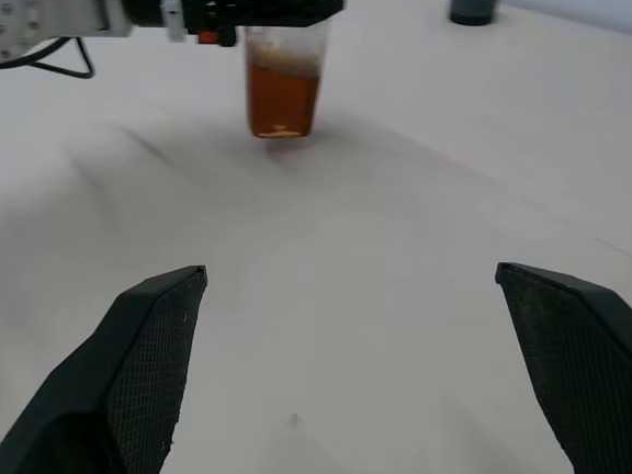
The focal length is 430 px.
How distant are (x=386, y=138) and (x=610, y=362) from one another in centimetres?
33.5

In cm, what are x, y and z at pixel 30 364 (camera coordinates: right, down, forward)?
(-15.8, 7.1, 23.4)

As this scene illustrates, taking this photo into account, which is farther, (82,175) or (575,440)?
(82,175)

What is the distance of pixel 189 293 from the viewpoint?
91mm

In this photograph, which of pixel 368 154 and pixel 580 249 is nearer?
pixel 580 249

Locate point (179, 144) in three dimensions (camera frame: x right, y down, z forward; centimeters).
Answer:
(-12.4, -8.4, 39.1)

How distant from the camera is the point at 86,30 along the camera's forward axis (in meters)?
0.272

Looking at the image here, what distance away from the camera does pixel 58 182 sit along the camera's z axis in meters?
0.356

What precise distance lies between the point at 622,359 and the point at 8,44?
1.052 ft

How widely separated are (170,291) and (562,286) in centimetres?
7.3

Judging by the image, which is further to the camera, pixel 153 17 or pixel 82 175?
pixel 82 175

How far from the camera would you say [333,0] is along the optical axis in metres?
0.279

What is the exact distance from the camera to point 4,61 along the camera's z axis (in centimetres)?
26.2

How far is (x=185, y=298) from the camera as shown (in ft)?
0.292

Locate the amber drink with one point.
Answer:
[283, 97]

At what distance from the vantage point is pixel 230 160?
0.369m

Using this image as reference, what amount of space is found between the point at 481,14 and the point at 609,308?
60.4 centimetres

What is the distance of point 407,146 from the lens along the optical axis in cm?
37.3
